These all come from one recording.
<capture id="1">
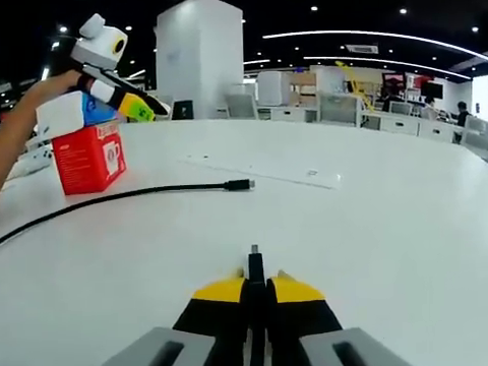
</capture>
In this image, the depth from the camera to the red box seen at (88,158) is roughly 24.0 cm.
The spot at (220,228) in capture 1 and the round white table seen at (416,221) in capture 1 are 19.2 cm apart.
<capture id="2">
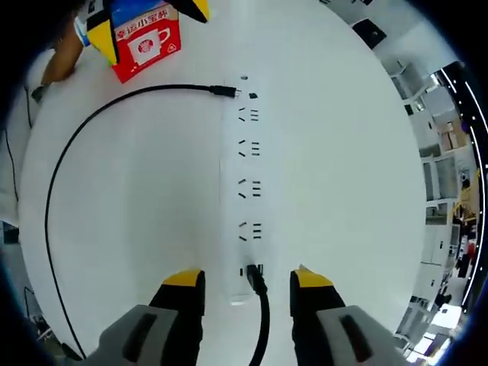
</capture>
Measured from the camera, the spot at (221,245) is 14.8 cm away.
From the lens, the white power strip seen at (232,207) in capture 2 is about 15.3 cm away.
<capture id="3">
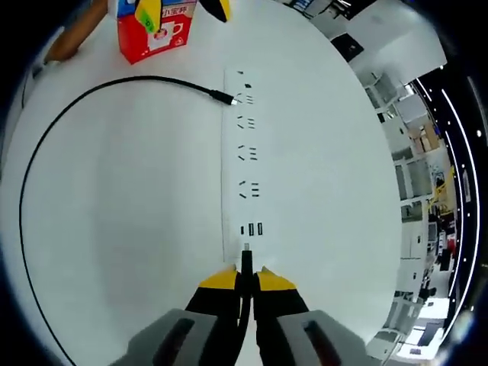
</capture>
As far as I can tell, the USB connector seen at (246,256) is 12.2 cm from the camera.
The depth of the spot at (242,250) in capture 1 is 15.5 cm.
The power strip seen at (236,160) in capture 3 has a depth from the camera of 17.1 cm.
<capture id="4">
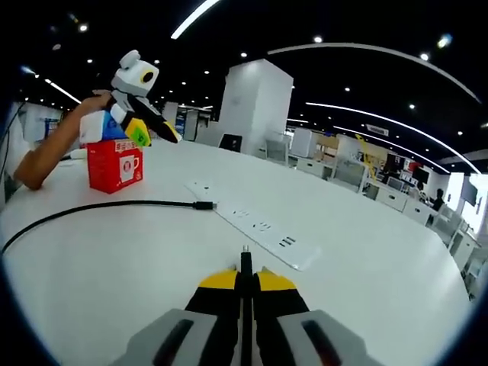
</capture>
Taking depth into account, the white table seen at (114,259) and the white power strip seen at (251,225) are 17.4 cm apart.
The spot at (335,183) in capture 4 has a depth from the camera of 176.6 cm.
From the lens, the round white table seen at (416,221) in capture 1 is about 16.1 cm away.
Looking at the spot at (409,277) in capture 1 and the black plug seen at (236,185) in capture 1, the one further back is the black plug seen at (236,185) in capture 1.
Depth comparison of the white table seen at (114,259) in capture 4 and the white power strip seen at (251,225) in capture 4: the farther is the white power strip.
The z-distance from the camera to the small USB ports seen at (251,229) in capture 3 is 16.4 cm.
